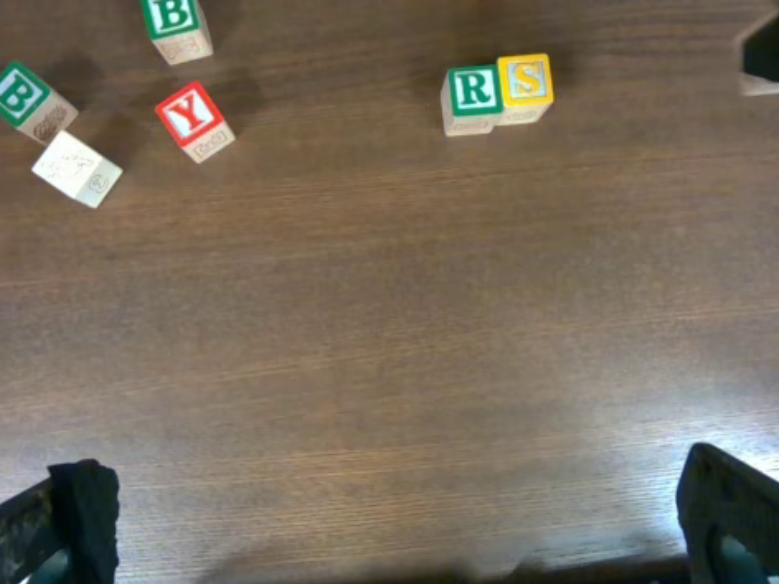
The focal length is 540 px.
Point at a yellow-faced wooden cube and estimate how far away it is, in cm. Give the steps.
Location: (525, 81)
Edge pixels: (525, 55), (525, 122)
Span in pixels = 122 − 55 = 67 px
Physical span ≈ 3.8 cm
Depth = focal length × physical span / span in pixels = 540 × 3.8 / 67 = 30.6 cm
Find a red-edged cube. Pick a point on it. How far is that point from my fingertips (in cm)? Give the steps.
Where the fingertips would meet: pixel (377, 487), depth ≈ 9.5 cm
Red-edged cube: pixel (188, 113), depth ≈ 30.8 cm
Forward = object depth − fingertip depth = 30.8 − 9.5 = 21.3 cm
Right of the fingertips ≈ -11.1 cm
Down from the fingertips ≈ -14.0 cm
Distance = √(forward² + right² + down²) = √(21.3² + (-11.1)² + (-14.0)²) = 27.8 cm
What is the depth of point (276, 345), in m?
0.33
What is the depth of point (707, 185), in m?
0.34
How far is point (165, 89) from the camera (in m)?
0.34
